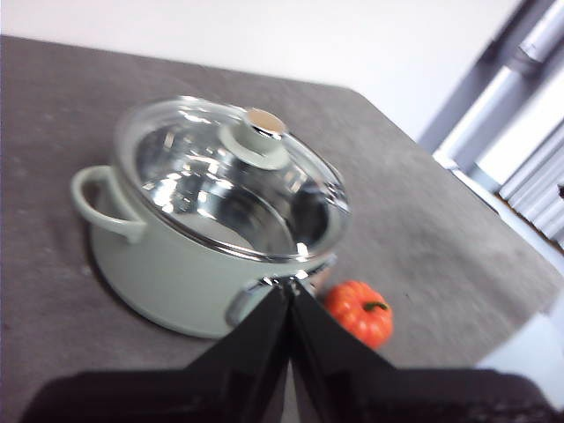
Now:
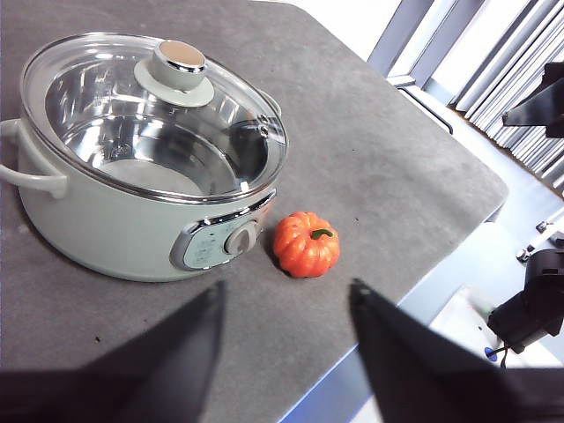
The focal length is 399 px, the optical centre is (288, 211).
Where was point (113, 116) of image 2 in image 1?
[188, 173]
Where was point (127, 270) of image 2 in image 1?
[181, 322]
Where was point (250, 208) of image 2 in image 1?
[307, 272]
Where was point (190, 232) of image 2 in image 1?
[249, 289]
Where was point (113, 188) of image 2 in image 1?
[187, 237]
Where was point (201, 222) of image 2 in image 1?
[260, 280]
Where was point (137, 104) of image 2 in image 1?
[209, 165]
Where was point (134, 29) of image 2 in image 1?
[211, 98]
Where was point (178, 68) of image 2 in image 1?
[261, 133]
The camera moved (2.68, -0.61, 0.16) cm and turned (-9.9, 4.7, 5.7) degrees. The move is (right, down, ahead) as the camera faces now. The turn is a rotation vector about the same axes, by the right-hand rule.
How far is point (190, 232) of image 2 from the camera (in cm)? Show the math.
Same point in image 1: (249, 289)
Lens distortion: small
Corrected for the turn = (249, 289) rotated by (9.9, -4.7, -5.7) degrees = (221, 225)
Parallax in x = 221 - 190 = 31 px
Pixels from centre = 221 - 288 = -67 px
Depth = (focal length * move right - pixels from centre * move ahead) / parallax = (399 * 2.68 - (-67) * 0.16) / 31 = (1069.32 - (-10.72)) / 31 = 1080.04 / 31 = 34.8 cm
